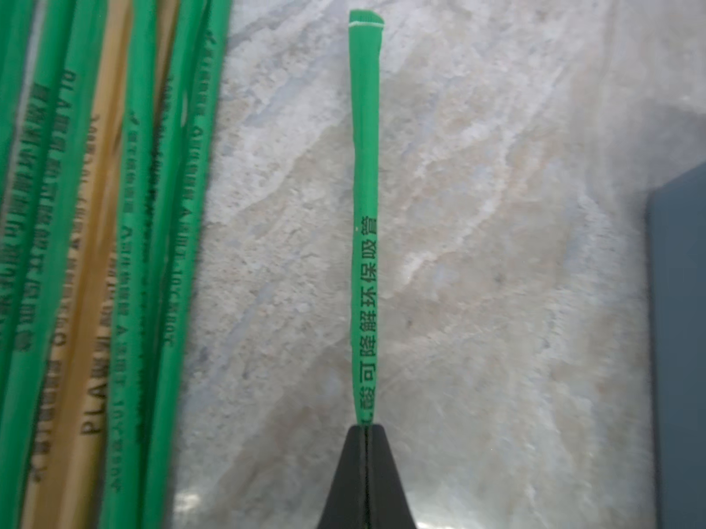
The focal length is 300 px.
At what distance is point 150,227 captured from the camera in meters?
0.105

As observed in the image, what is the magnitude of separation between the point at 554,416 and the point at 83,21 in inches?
8.92

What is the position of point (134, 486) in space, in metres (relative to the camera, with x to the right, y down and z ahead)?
(-0.065, 0.062, 0.092)

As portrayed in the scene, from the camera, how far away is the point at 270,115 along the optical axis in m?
0.122

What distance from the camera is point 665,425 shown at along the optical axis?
0.387 ft

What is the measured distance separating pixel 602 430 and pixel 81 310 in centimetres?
20.0

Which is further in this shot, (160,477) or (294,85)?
(294,85)

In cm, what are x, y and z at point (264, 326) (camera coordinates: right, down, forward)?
(-3.2, 2.1, 11.0)

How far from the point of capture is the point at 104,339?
9.8 centimetres

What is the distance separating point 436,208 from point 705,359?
4.56 inches

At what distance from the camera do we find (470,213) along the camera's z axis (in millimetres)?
126

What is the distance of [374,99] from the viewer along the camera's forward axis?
0.118 m

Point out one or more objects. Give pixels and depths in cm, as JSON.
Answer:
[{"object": "single green straw", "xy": [364, 230], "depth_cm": 11.0}]

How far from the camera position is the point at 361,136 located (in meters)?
0.116

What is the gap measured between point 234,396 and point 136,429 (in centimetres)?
2.8

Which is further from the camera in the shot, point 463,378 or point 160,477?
point 463,378

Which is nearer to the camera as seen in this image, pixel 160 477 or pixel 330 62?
pixel 160 477

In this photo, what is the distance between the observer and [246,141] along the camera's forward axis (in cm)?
11.9
